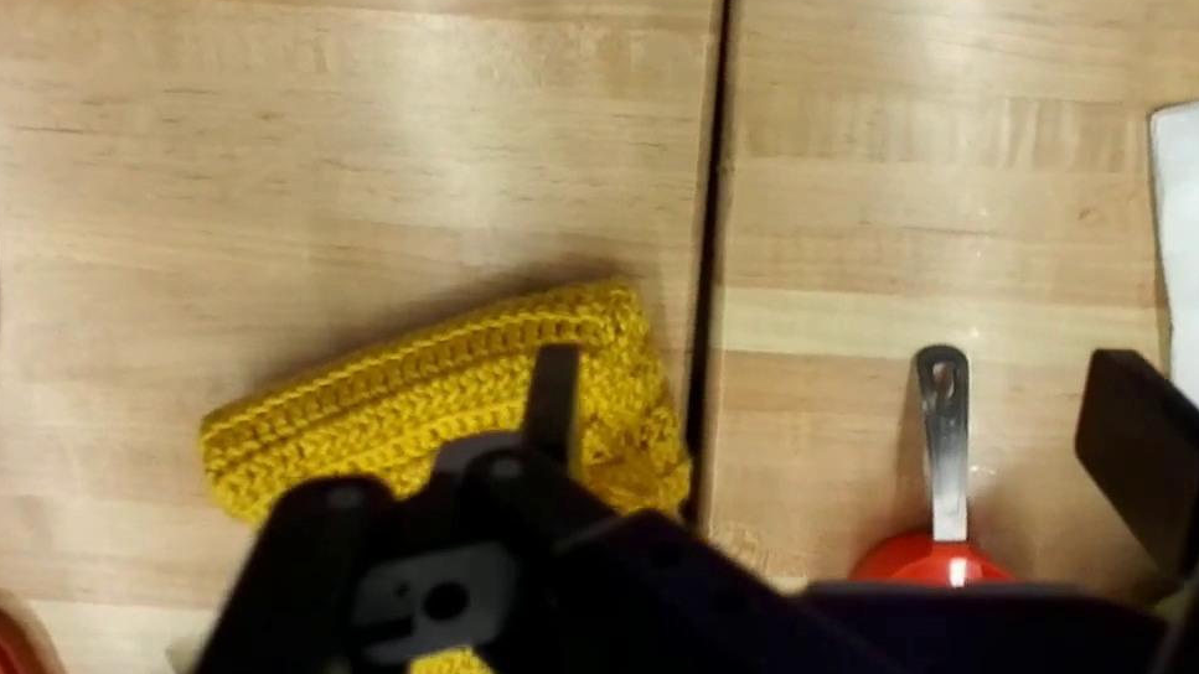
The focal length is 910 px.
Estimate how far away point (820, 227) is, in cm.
35.2
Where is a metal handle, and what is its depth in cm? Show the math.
Pixel: (941, 359)
Endpoints: (941, 346), (941, 542)
Apparent span = 542 - 346 = 196 px
True span ≈ 8.3 cm
Distance = focal length * true span / apparent span = 910 * 8.3 / 196 = 38.5 cm
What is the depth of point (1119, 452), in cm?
14.8
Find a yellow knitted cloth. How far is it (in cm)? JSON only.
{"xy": [362, 418], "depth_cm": 32.6}
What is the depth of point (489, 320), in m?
0.332
